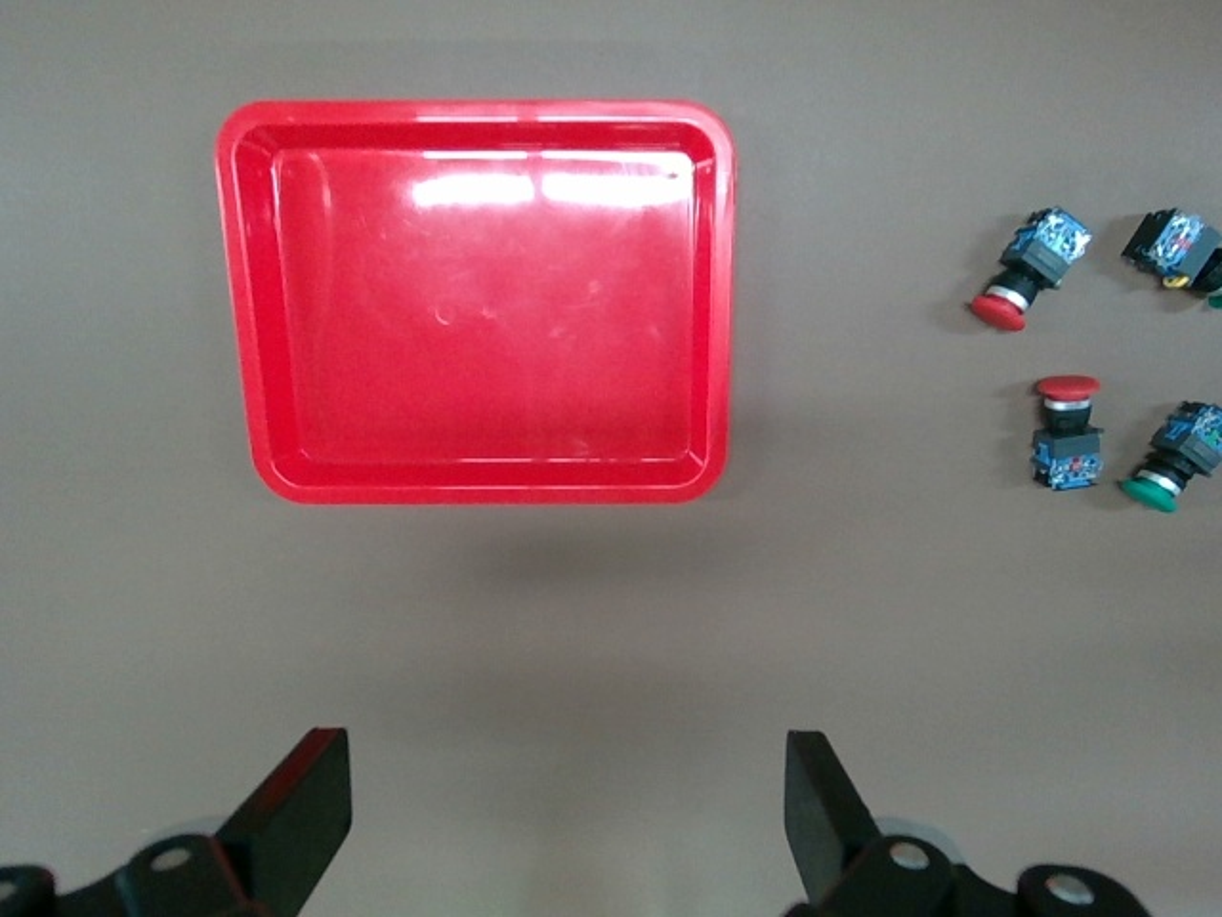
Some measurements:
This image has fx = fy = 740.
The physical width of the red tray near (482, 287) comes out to 33.2 centimeters.
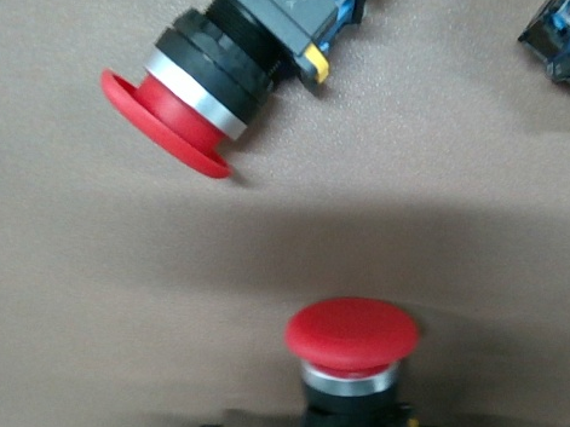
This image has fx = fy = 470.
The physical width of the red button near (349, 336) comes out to 3.9 centimeters.
